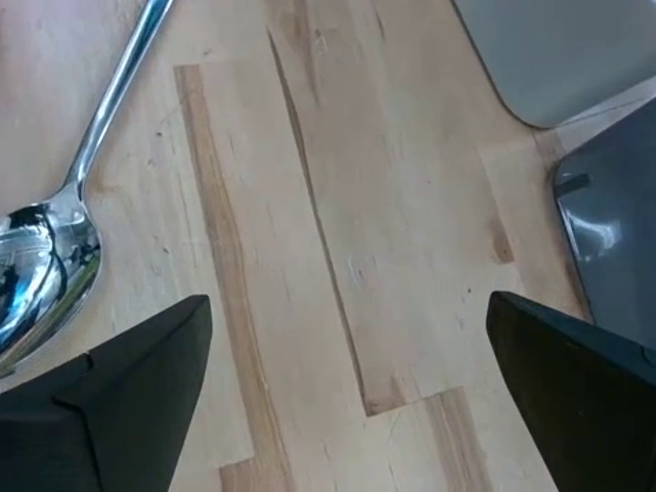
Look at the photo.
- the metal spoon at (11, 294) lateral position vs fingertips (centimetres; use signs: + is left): +10.1
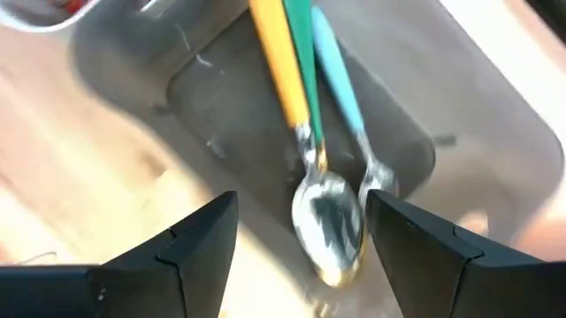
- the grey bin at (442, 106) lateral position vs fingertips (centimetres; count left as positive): -10.5
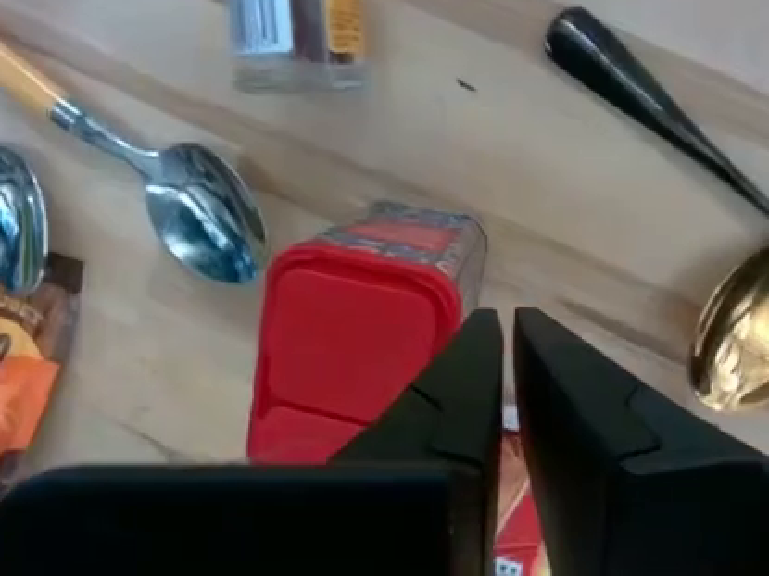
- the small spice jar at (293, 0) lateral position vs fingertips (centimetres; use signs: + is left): +5.8
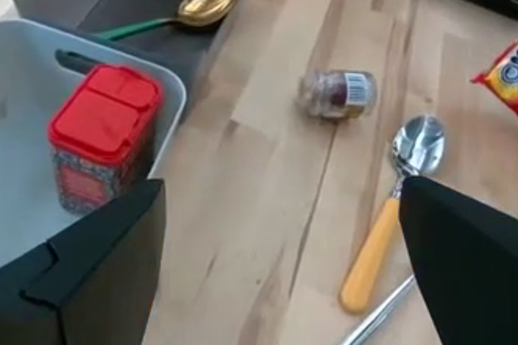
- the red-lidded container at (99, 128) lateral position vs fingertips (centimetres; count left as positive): +9.0
